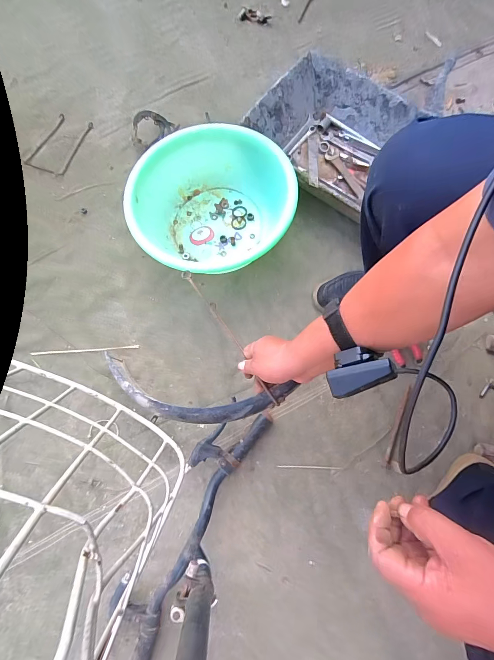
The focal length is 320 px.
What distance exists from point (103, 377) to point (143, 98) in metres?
0.76

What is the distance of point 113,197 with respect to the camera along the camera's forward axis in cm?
81.3

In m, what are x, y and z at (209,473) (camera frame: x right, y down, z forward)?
(-0.073, 0.282, 0.634)

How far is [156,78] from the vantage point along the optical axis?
0.90m

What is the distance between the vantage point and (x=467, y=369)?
0.71 m

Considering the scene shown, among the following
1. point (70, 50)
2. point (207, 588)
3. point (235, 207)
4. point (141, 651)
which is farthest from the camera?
point (70, 50)

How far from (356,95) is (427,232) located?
70.9 cm

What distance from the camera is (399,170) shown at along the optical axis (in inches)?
12.03

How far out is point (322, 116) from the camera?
84.5 centimetres

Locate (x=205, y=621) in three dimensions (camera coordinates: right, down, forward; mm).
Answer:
(-48, 333, 370)

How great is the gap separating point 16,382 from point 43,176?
1.700 feet

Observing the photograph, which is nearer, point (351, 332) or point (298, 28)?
point (351, 332)

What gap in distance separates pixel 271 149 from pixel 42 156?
58.8 centimetres

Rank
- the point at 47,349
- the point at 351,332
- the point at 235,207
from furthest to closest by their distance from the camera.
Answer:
the point at 235,207 → the point at 47,349 → the point at 351,332

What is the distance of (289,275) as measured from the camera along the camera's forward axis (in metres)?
0.76

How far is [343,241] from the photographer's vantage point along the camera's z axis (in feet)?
2.52

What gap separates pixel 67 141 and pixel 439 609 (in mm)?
1111

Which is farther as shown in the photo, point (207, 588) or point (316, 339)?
point (207, 588)

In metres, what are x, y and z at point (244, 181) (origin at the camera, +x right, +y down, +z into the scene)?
(-0.006, -0.358, 0.778)

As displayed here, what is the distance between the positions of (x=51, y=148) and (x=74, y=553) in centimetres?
92.6

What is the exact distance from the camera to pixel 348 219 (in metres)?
0.77

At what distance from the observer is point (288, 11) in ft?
3.11

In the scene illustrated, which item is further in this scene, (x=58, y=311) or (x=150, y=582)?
(x=58, y=311)
